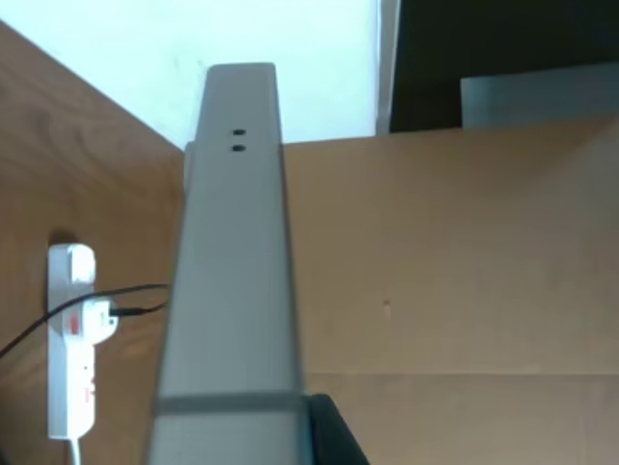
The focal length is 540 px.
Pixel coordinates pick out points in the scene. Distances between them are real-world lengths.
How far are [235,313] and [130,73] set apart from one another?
62.0cm

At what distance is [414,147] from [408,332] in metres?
0.311

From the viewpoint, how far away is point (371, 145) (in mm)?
939

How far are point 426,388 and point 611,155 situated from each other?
46.4cm

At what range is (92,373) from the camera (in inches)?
22.40

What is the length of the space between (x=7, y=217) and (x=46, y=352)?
14.8cm

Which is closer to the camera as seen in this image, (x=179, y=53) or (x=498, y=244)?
(x=179, y=53)

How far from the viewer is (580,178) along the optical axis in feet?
2.847

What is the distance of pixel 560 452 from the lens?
838 mm

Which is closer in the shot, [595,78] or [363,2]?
[363,2]

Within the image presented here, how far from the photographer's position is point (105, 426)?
638mm

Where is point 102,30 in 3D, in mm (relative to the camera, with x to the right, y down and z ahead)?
(-210, -204, 524)

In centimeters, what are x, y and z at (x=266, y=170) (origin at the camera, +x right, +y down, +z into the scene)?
(-0.9, -1.3, 11.1)

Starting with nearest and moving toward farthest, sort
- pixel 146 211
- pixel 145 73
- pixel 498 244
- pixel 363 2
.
pixel 363 2 < pixel 145 73 < pixel 146 211 < pixel 498 244

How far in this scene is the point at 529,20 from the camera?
2.573 feet

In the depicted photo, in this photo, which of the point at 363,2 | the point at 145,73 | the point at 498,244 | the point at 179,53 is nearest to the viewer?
the point at 363,2

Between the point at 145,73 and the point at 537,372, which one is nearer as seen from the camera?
the point at 145,73

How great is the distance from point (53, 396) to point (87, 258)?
14.8 cm

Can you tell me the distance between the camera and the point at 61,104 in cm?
58.5

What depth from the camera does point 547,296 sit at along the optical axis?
33.83 inches

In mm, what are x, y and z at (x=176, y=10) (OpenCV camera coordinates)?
(-128, -211, 501)

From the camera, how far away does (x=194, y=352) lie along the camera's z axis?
7.8cm

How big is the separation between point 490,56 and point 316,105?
29.9 centimetres
